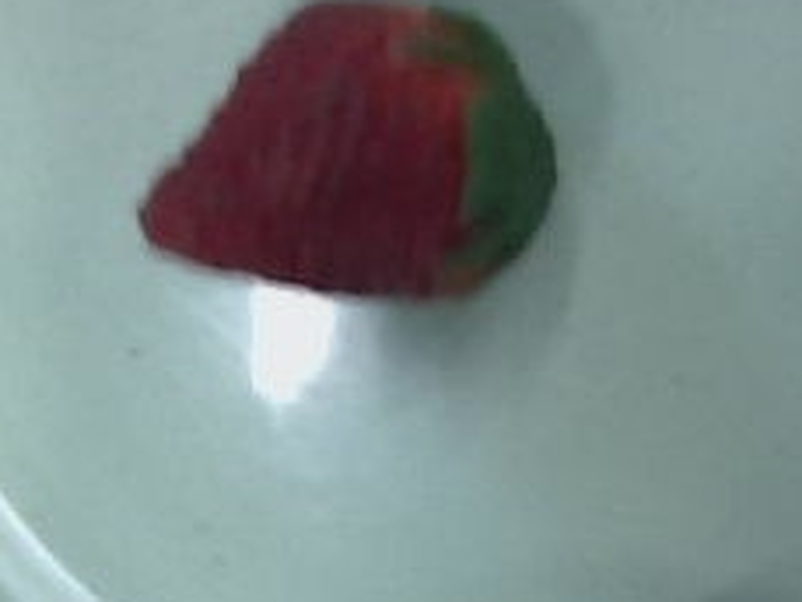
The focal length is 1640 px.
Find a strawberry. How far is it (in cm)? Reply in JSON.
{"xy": [376, 152], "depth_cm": 15.5}
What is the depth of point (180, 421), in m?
0.193
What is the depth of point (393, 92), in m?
0.154
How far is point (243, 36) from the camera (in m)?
0.169
